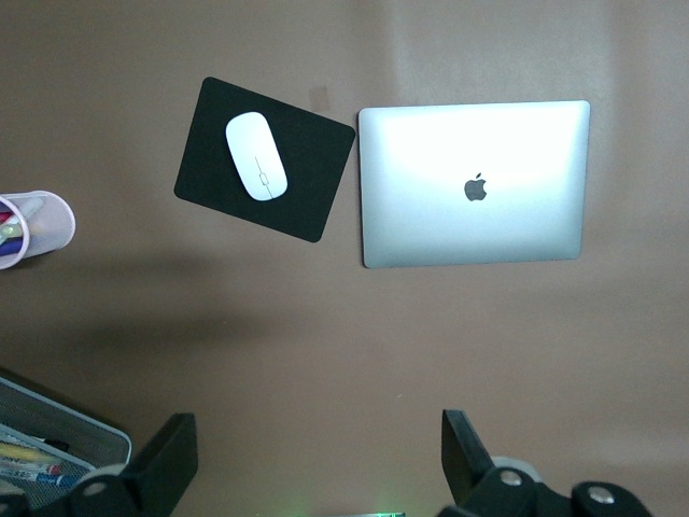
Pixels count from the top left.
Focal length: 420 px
Determine the bigger item in real life: the white mouse or the laptop.
[A] the laptop
[B] the white mouse
A
Which horizontal direction does the laptop take toward the white mouse in this image, right or left?
[A] left
[B] right
A
